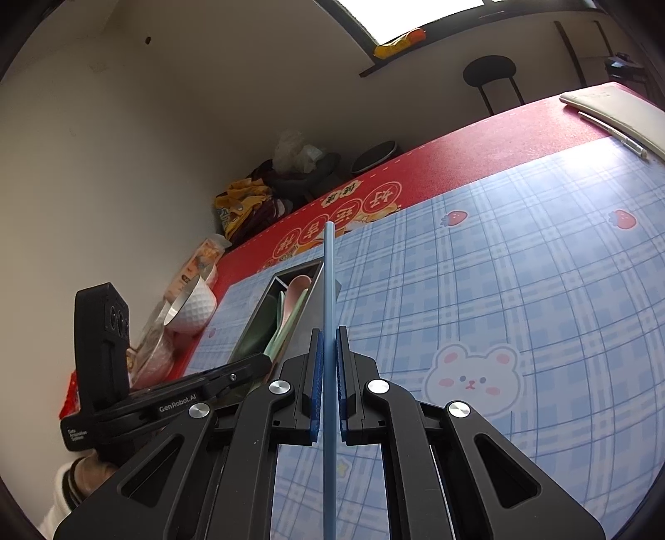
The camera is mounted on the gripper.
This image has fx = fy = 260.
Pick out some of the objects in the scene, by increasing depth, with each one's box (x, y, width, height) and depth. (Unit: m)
- pink spoon: [278, 275, 33, 58]; 0.283 m
- white textured bowl: [164, 276, 53, 59]; 0.482 m
- black round object: [351, 141, 50, 36]; 0.979 m
- clear plastic bag: [273, 130, 51, 44]; 1.011 m
- yellow cloth: [214, 178, 57, 63]; 1.036 m

